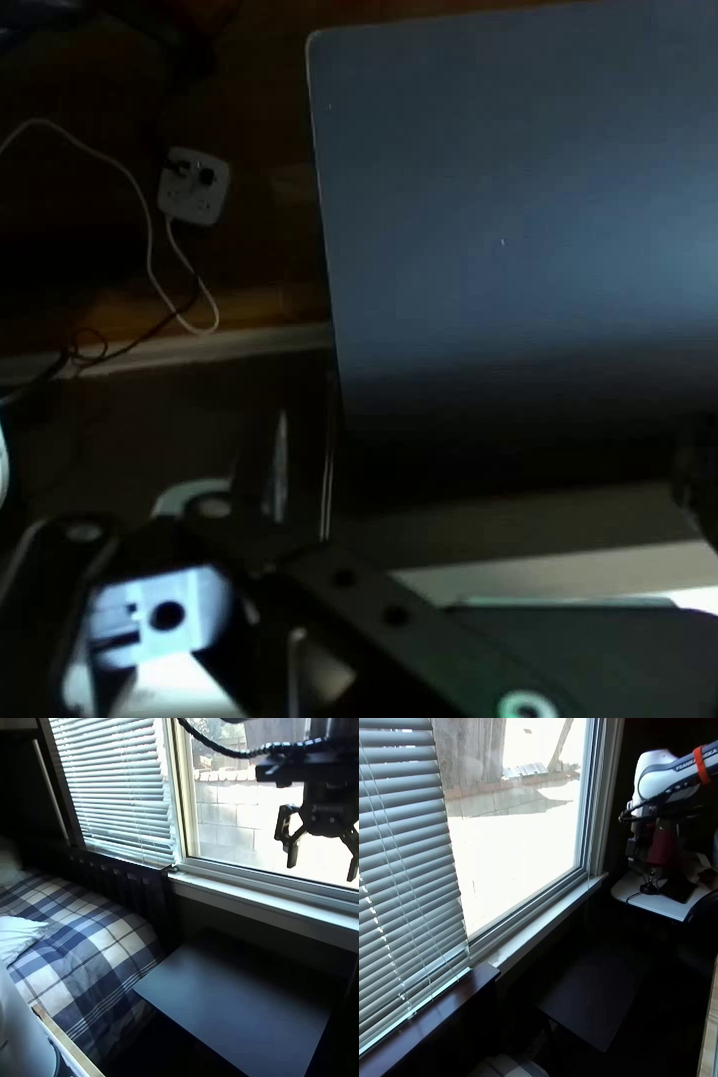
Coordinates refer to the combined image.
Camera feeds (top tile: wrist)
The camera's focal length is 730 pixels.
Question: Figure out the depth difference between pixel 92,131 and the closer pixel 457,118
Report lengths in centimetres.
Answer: Roughly 61.9 centimeters.

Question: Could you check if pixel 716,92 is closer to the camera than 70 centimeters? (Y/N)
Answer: Y.

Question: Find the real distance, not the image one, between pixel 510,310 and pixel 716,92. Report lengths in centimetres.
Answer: Roughly 20.7 centimeters.

